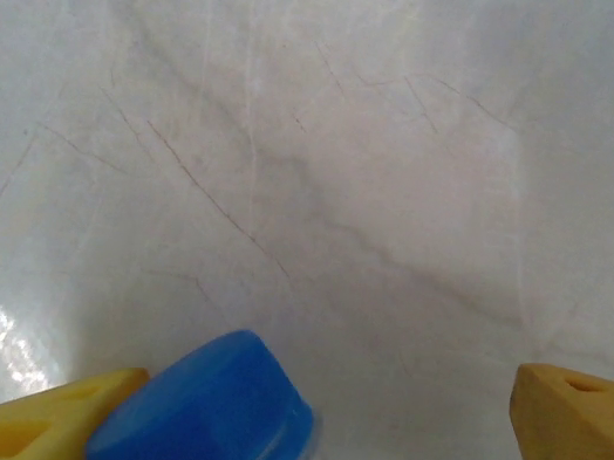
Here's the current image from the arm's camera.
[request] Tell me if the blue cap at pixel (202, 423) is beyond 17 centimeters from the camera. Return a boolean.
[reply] false
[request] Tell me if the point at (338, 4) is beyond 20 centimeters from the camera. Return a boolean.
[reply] false
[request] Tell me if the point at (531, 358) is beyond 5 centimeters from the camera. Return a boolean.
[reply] true
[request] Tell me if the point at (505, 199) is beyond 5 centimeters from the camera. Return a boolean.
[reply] true
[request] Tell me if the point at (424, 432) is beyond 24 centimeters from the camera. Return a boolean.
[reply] false
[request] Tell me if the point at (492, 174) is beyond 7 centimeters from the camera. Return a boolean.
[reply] true
